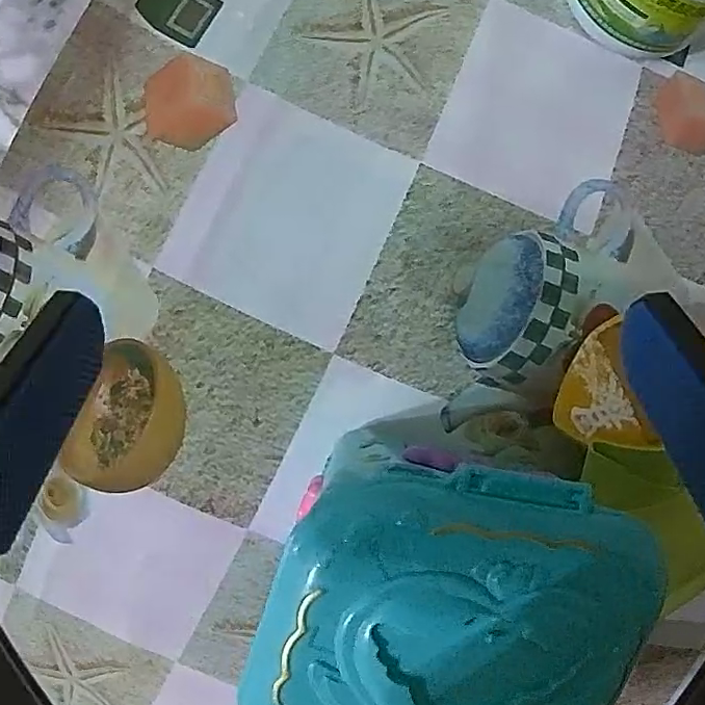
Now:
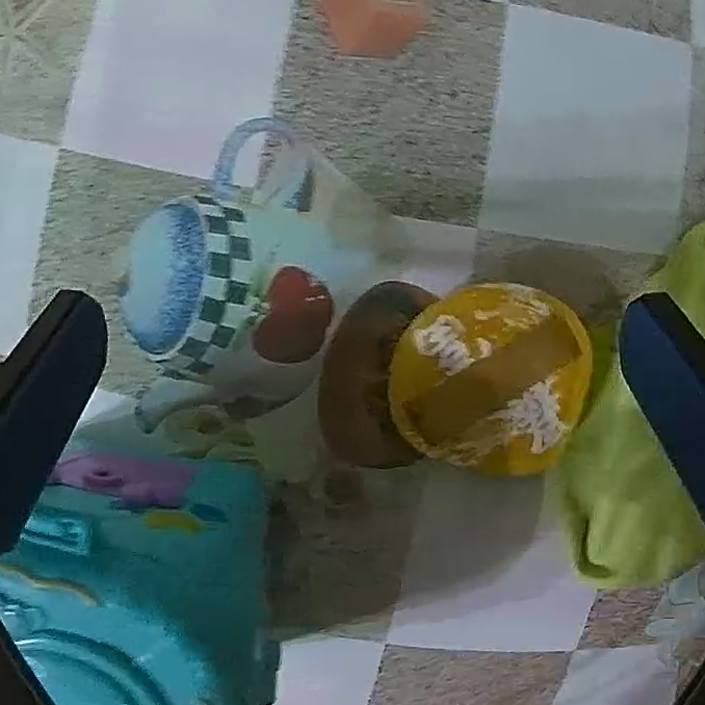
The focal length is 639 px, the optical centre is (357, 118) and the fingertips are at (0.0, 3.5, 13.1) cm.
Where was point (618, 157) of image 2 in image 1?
out of view
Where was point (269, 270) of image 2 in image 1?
[588, 305]
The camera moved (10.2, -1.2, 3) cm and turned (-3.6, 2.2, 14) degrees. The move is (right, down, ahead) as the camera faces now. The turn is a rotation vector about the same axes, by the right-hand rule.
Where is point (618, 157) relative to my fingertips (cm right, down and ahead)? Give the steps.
In image 1: out of view, so can't triangulate
Estimated depth ≈ 17.3 cm
Right of the camera ≈ 7.5 cm
Down from the camera ≈ 1.1 cm
From the fingertips = (right, down, depth) − fingertips = (7.5, 1.1, 17.3) − (0.0, 3.5, 13.1) = (7.5, -2.4, 4.2) cm
Between the fingers? no
